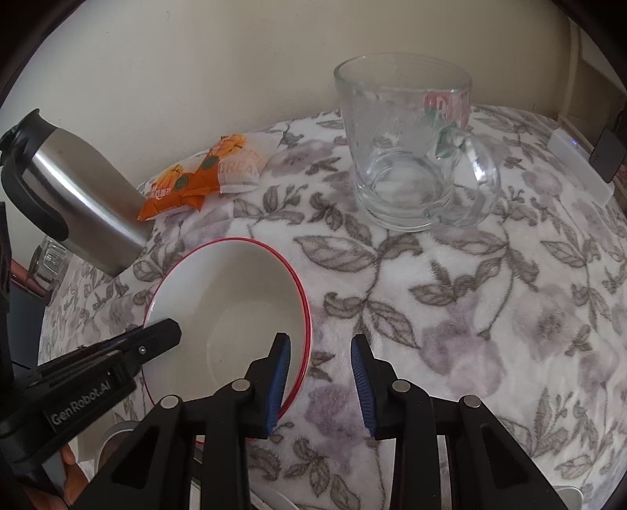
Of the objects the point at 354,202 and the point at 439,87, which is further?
the point at 439,87

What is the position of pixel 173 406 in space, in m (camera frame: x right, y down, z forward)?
(-0.049, 0.044, 0.062)

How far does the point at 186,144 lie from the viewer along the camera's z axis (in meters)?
0.328

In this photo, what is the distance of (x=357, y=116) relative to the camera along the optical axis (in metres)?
0.111

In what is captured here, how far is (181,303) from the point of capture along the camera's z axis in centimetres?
14.5

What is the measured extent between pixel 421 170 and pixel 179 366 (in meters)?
0.224

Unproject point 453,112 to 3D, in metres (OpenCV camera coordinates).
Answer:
(0.067, -0.081, 0.084)

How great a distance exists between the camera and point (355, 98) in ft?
0.323

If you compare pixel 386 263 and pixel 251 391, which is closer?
pixel 251 391

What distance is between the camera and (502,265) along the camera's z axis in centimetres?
14.0

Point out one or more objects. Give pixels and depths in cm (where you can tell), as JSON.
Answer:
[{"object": "bowl", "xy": [231, 314], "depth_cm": 17.5}, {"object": "small glasses", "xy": [49, 261]}]

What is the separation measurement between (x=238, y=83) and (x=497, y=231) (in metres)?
0.368

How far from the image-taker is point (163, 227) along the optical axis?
0.259 m

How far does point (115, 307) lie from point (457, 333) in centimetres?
35.4

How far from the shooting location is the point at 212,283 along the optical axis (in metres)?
0.154

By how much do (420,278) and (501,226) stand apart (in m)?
0.090

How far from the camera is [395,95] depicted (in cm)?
8.3

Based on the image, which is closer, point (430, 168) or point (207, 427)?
point (207, 427)
